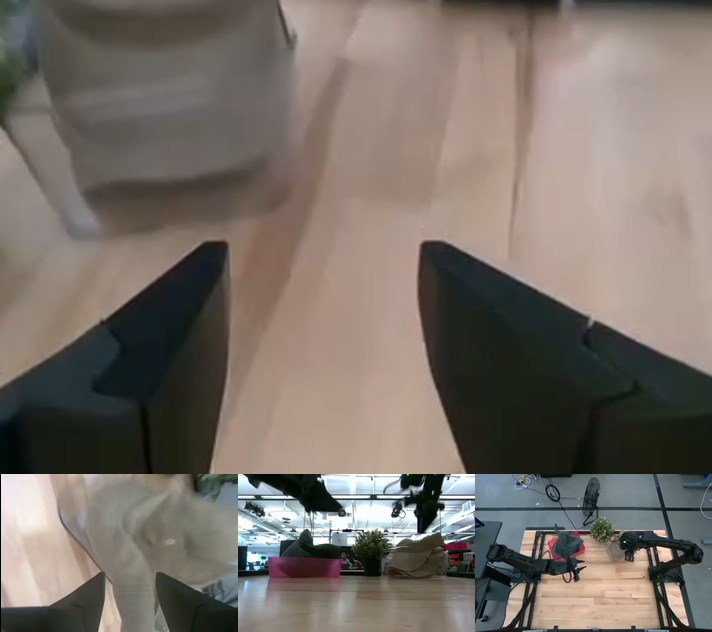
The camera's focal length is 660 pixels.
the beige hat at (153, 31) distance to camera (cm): 36.8
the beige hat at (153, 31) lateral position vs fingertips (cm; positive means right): -7.5
